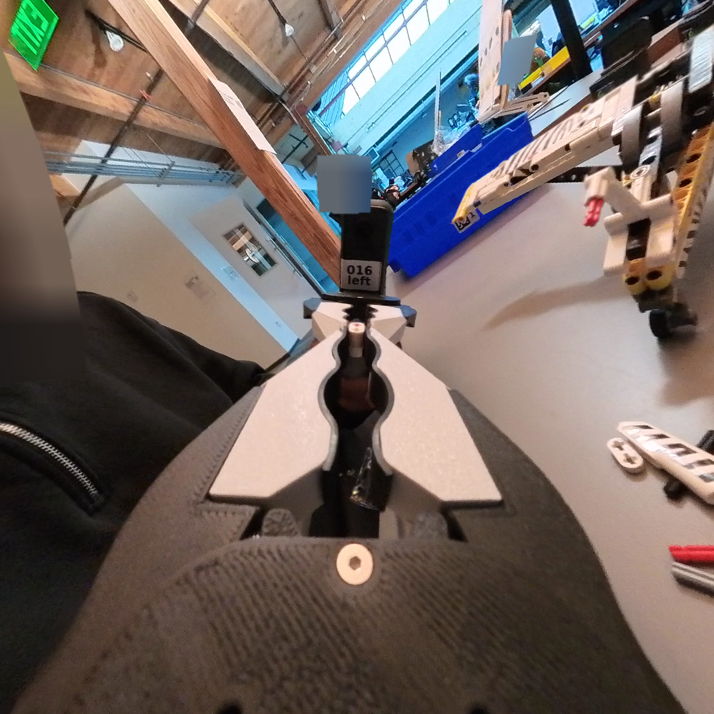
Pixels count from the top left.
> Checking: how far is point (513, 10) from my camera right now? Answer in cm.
416.5
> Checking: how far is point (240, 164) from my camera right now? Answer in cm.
178.5
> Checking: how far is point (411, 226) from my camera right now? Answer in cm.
52.5
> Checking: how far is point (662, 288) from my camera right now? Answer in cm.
14.5
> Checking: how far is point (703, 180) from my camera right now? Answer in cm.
15.3
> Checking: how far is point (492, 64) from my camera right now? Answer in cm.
102.5
